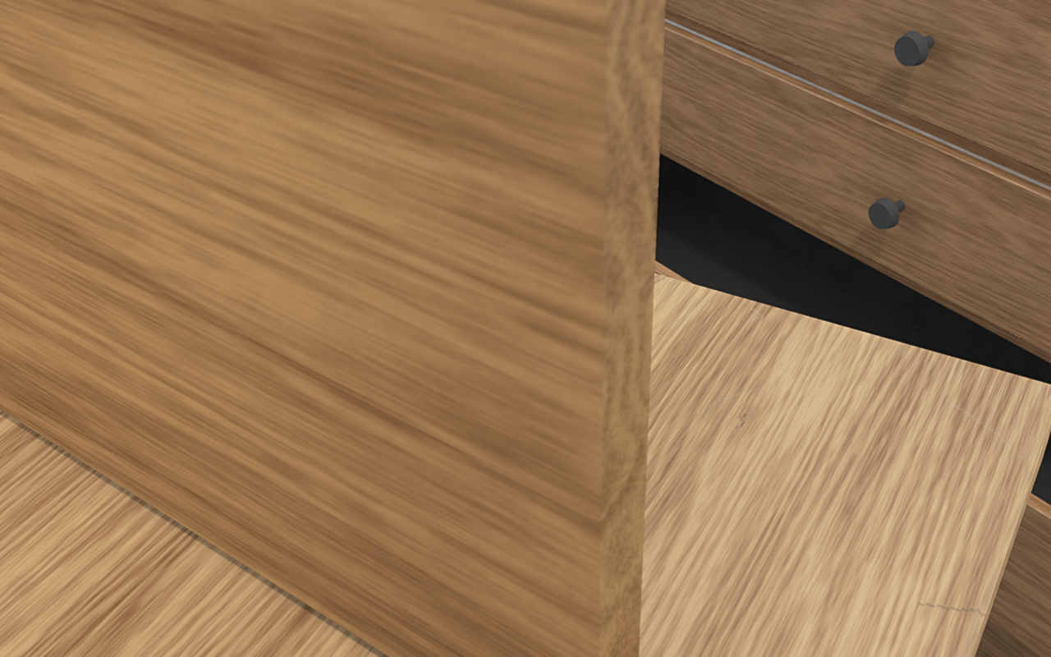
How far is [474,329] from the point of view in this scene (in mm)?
204

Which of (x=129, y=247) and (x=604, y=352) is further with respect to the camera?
(x=129, y=247)

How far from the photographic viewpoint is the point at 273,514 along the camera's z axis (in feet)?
0.927

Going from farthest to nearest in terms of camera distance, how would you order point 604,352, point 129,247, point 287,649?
point 287,649, point 129,247, point 604,352

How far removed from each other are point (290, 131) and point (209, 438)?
0.100 metres

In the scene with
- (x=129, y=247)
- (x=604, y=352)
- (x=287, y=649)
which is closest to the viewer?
(x=604, y=352)

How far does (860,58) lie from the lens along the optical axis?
3.489 ft

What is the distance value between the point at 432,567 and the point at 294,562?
0.169 ft

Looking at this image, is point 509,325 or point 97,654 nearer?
point 509,325

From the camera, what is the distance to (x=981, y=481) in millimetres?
326

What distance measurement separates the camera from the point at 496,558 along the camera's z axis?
0.234 m

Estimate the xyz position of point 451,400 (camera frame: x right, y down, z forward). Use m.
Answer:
(-0.013, 0.012, 0.218)

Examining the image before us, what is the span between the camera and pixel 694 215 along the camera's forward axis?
4.900 ft

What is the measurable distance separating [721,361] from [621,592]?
0.152 m

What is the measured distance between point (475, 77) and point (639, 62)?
2.4 centimetres

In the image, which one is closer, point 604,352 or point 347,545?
point 604,352

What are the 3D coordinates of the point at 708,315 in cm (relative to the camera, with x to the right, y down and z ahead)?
(5.6, -0.4, 38.7)

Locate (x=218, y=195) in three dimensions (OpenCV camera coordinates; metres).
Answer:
(-0.056, -0.024, 0.231)

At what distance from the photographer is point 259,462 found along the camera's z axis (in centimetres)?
27.4

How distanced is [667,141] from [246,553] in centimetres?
105.9

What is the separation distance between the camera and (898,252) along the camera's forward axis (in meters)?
1.115

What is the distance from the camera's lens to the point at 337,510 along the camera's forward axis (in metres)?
0.263

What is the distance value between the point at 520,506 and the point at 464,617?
44 millimetres
